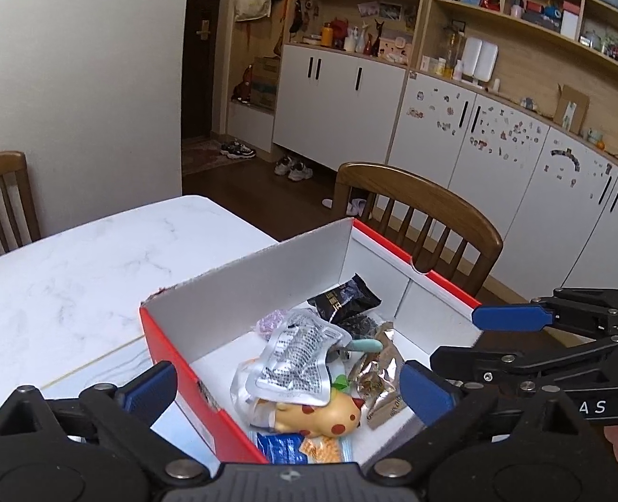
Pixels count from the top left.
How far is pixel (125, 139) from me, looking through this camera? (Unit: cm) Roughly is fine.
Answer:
110 centimeters
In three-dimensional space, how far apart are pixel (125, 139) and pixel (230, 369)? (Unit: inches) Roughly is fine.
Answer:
42 inches
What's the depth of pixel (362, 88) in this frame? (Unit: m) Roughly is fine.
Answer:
1.98 meters
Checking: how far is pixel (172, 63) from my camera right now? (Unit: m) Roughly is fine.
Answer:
1.07 meters
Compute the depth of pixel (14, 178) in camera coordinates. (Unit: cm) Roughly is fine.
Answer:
80 centimeters
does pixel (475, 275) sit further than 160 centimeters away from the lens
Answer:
no
